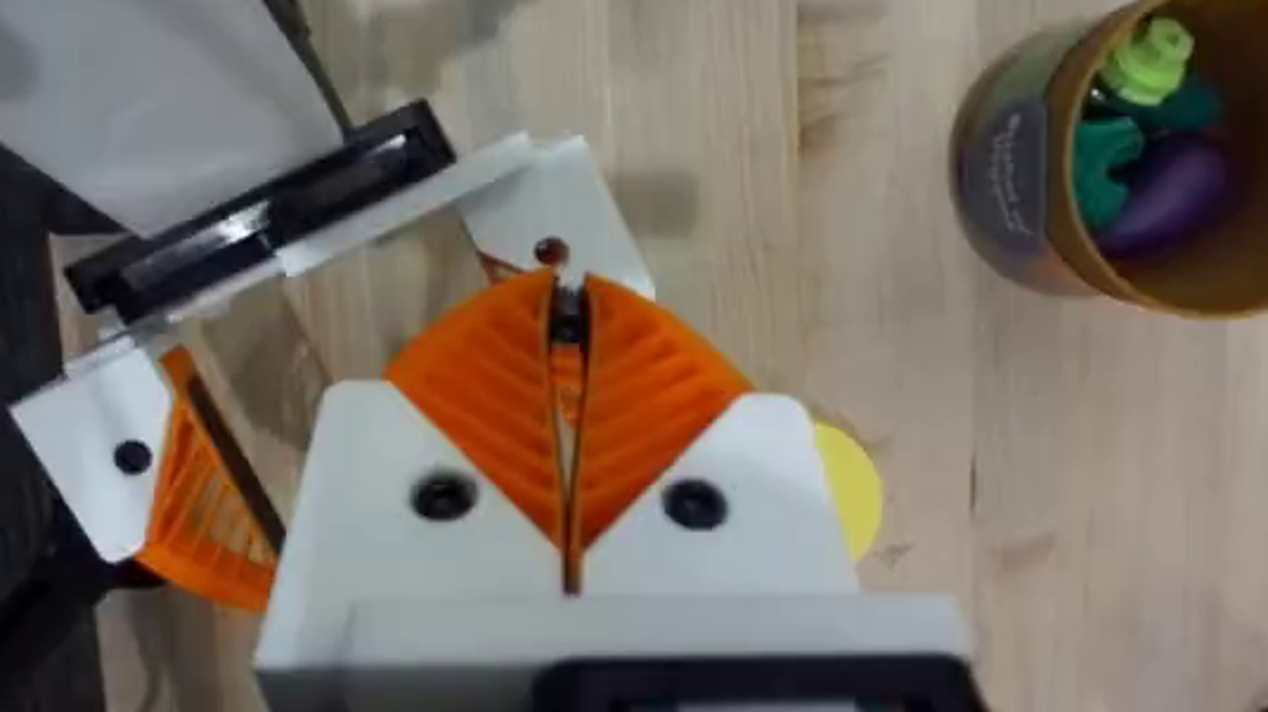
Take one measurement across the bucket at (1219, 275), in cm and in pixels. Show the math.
True size ≈ 11.7 cm
Edge pixels: (1120, 8), (1120, 299)
Apparent size = 299 − 8 = 291 px
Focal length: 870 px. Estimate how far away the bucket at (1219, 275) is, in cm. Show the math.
Distance from the camera = focal length × true size ÷ apparent size = 870 × 11.7 ÷ 291 = 35.0 cm
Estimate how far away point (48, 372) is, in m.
1.22
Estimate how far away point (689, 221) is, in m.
0.43
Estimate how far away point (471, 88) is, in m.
0.41
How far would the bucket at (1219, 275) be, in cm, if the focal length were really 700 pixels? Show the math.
Distance from the camera = focal length × true size ÷ apparent size = 700 × 11.7 ÷ 291 = 28.1 cm
